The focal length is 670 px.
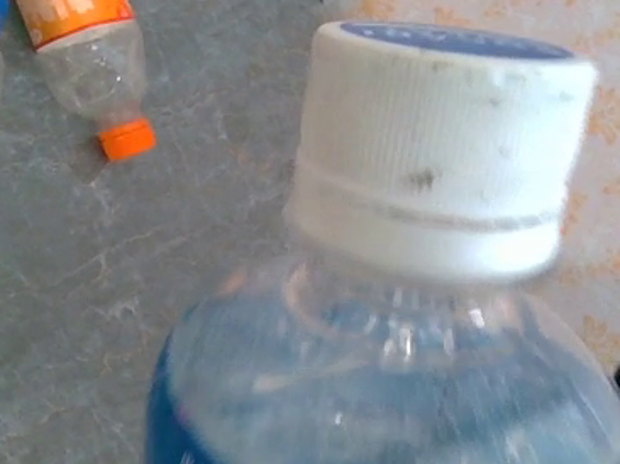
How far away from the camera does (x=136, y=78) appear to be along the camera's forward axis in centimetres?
39.0

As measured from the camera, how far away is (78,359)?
0.343 m

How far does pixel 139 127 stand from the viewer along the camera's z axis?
390mm

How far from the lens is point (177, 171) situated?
17.91 inches

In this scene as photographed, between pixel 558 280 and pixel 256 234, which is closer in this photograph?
pixel 256 234

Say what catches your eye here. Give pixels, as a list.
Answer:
- white cap (449,141)

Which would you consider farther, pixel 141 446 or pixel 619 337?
pixel 619 337

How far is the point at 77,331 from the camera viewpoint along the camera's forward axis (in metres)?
0.348

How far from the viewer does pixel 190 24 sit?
0.518 m

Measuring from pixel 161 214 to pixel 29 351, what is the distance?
0.137 m

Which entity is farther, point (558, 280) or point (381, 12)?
point (381, 12)

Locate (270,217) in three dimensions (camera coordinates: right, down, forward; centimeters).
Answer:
(-3.2, -1.1, 53.3)

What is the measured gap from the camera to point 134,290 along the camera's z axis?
15.35 inches

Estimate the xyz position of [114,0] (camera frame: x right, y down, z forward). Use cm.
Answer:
(-10.7, -12.6, 37.2)

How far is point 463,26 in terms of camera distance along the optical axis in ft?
2.394

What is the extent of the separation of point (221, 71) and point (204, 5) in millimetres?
55

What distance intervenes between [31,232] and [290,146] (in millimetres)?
289

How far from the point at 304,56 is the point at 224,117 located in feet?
0.570
